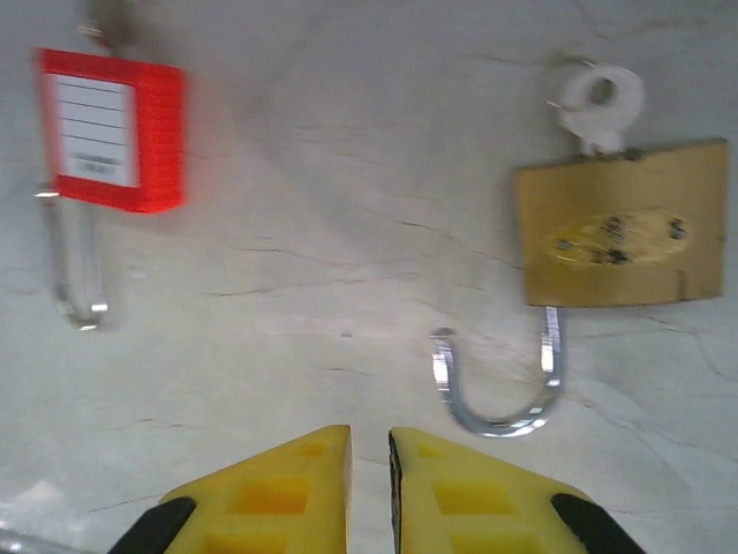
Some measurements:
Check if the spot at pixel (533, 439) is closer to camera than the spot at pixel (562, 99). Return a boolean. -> False
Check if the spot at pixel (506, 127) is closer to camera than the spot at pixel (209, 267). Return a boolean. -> True
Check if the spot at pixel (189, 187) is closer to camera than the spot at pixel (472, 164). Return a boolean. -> False
